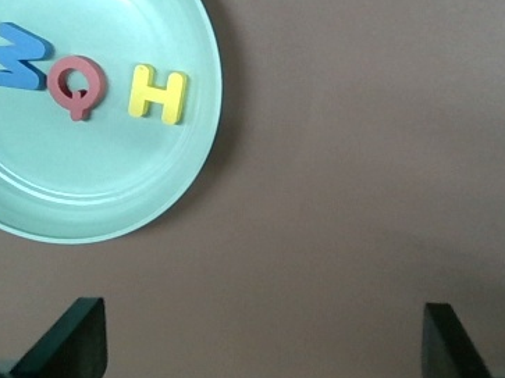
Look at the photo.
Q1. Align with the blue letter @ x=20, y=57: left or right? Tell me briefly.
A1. Aligning the TCP with the blue letter @ x=20, y=57 requires a shift to the left.

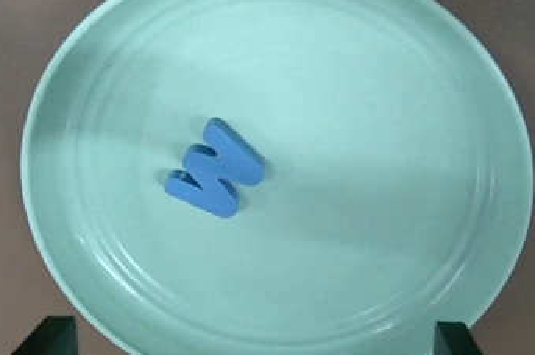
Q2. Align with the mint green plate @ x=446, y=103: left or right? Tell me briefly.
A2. Aligning the TCP with the mint green plate @ x=446, y=103 requires a shift to the right.

